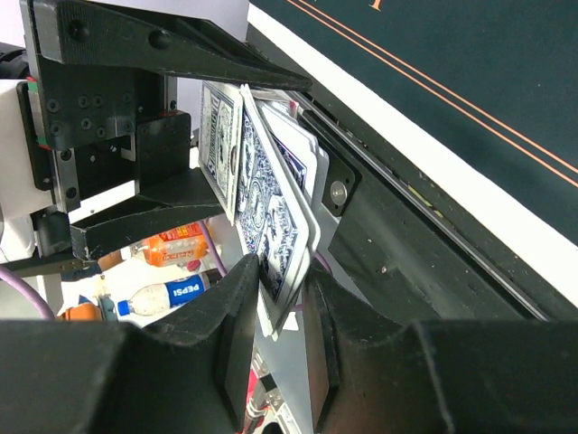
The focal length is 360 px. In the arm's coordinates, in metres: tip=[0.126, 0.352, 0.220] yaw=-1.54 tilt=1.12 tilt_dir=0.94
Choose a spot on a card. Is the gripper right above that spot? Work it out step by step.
Card: pixel (221, 99)
Where the gripper would land: (534, 198)
Offset right in the picture ≈ -0.062 m
Offset up in the picture ≈ 0.066 m
Picture right, in the arm's axes = (cos(yaw), sin(yaw)) = (cos(-1.54), sin(-1.54)) = (0.031, -1.000)
Picture up, in the arm's axes = (-sin(yaw), cos(yaw)) = (1.000, 0.031)
Move = offset right · picture right + offset up · picture up = -0.062 · (0.031, -1.000) + 0.066 · (1.000, 0.031) = (0.064, 0.064) m
Target = tip + move = (0.126, 0.352) + (0.064, 0.064) = (0.190, 0.416) m
Distance to move = √(0.064² + 0.064²) = 0.091 m
Lined up (within 0.02 m)? 0.091 ≥ 0.02, so no
